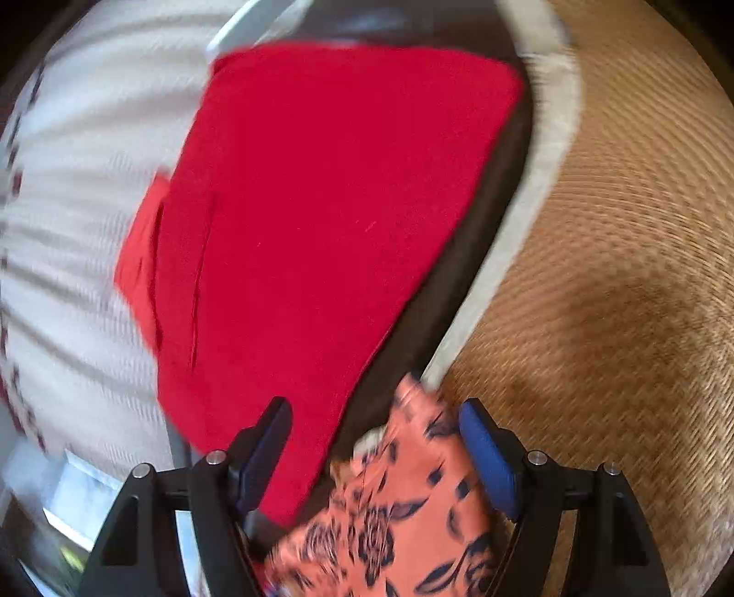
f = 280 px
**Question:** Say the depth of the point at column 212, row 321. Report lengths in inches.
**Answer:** Around 16.7 inches.

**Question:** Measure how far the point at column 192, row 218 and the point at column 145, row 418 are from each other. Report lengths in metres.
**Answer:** About 0.980 metres.

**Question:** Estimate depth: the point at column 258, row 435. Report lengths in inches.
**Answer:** About 3.3 inches from the camera.

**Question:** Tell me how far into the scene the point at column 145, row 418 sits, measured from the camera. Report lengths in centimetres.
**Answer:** Estimated at 85.6 centimetres.

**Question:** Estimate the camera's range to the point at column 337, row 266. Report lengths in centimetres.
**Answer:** The point at column 337, row 266 sits about 31.8 centimetres away.

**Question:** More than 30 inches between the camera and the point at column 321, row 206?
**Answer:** no

